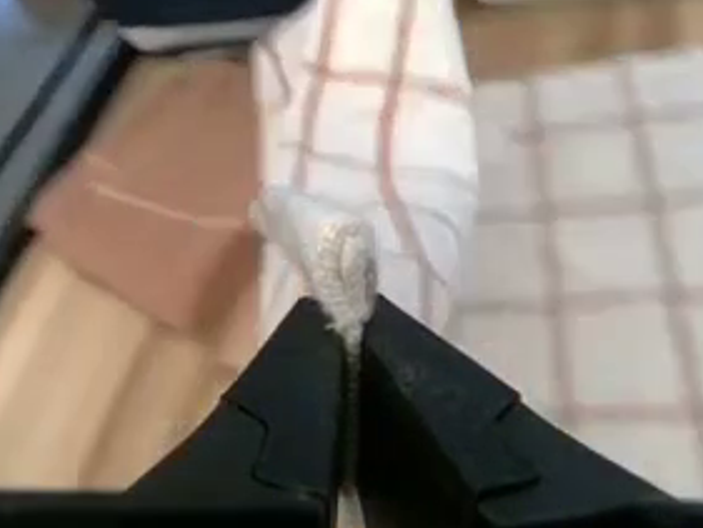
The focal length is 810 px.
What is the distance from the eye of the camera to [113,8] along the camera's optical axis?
631 millimetres

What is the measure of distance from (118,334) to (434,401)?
0.49 metres

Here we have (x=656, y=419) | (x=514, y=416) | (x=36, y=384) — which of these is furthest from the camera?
(x=36, y=384)

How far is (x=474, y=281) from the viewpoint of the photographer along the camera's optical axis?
1.595 feet

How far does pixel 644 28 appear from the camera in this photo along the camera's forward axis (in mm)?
571

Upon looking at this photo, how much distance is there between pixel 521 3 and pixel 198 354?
0.36 meters

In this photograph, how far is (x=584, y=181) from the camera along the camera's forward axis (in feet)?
1.67

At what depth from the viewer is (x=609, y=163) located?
1.673 ft

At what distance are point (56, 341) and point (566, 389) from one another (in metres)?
0.33

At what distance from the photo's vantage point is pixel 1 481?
491 millimetres

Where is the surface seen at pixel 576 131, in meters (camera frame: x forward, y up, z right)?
(0.532, 0.085, 0.140)

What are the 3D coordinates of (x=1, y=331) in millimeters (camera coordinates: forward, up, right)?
(568, -50, -256)

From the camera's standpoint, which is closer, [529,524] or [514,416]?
[529,524]

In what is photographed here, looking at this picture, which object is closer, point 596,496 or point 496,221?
point 596,496

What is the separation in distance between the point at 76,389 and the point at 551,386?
0.29 meters

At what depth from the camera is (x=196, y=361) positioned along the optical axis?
1.655 ft

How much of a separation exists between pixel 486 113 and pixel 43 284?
0.34m

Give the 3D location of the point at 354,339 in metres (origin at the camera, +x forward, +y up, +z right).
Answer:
(0.093, -0.008, 0.000)

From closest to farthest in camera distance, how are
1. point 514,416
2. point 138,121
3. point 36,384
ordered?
point 514,416 → point 36,384 → point 138,121

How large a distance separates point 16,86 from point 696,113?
84.92 inches

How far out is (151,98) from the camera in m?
0.68

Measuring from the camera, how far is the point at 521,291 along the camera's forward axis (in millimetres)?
473

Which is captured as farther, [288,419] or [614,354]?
[614,354]
